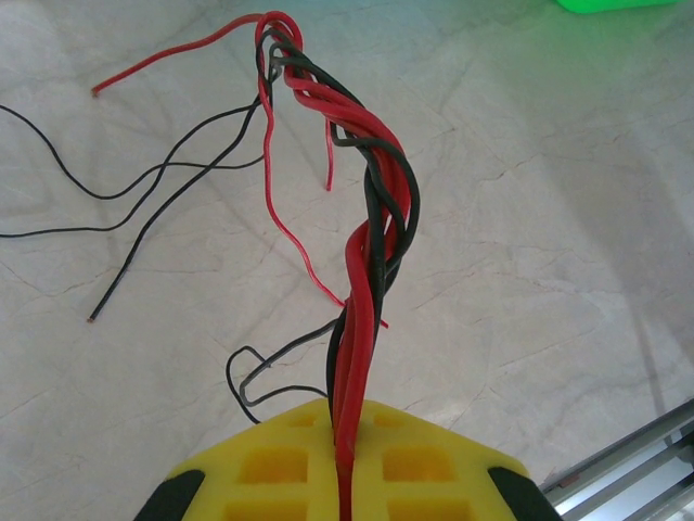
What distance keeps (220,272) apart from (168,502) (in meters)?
0.22

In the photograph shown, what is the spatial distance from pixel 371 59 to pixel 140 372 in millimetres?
267

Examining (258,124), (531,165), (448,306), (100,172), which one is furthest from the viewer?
(531,165)

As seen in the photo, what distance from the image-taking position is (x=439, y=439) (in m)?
0.07

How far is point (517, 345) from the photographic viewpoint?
1.071ft

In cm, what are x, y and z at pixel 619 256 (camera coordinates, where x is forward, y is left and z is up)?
(37.1, -24.5, 0.5)

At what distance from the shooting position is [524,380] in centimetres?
32.4

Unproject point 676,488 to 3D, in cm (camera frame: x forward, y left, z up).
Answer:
(35.8, -28.4, -19.2)

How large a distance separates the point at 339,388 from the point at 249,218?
0.22 m

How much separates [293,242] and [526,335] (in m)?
0.20

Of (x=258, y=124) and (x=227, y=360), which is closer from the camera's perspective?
(x=227, y=360)

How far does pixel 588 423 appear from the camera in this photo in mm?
338

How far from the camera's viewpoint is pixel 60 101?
0.25 metres

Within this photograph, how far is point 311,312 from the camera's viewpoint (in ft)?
0.92

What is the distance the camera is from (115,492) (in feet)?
0.76

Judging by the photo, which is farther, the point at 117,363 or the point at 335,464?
the point at 117,363

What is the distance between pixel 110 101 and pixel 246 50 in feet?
0.31

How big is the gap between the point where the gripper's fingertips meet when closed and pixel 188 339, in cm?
18.6

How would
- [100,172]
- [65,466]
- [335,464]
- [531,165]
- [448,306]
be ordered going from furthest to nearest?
[531,165], [448,306], [100,172], [65,466], [335,464]

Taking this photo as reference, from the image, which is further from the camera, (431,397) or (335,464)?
(431,397)

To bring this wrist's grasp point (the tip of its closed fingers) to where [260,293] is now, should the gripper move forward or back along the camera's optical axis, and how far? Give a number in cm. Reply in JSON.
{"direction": "forward", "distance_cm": 17.8}

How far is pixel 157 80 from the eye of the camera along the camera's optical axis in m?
0.27

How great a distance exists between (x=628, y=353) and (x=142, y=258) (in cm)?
38.8

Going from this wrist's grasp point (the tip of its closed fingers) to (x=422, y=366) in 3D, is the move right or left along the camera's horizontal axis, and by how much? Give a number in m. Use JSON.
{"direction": "right", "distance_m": 0.057}

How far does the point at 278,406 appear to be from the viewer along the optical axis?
265 millimetres

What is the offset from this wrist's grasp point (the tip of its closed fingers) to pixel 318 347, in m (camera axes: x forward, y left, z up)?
(0.185, 0.015, -0.021)

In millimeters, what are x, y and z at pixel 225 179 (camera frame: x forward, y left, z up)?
(273, 74, 53)
